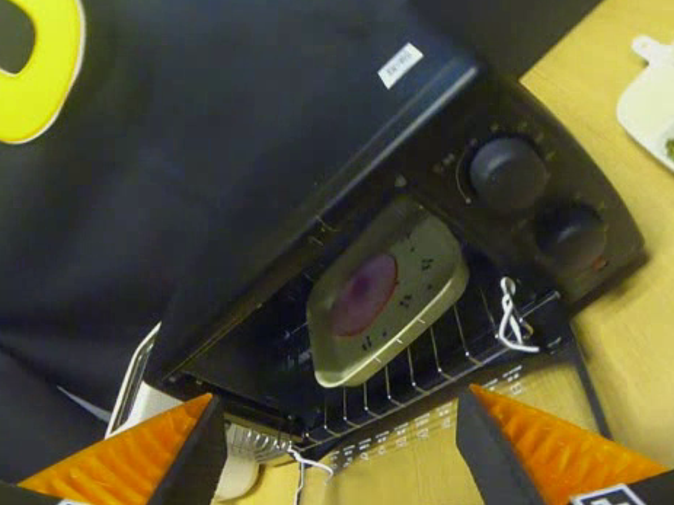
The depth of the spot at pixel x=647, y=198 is 28.2 centimeters.
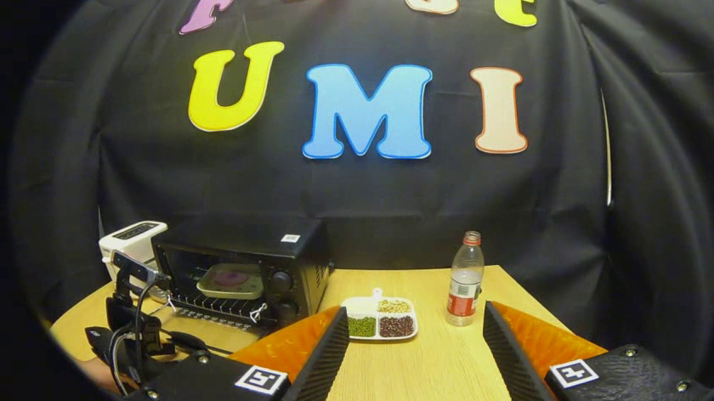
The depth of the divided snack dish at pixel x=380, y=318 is 48.7 centimeters.
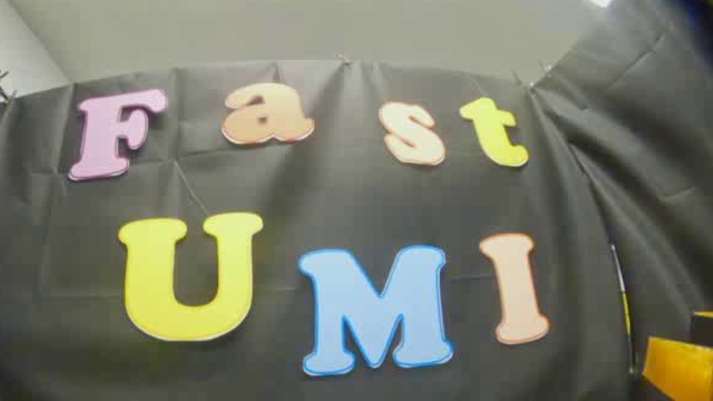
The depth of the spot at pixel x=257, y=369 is 75.0 centimeters.
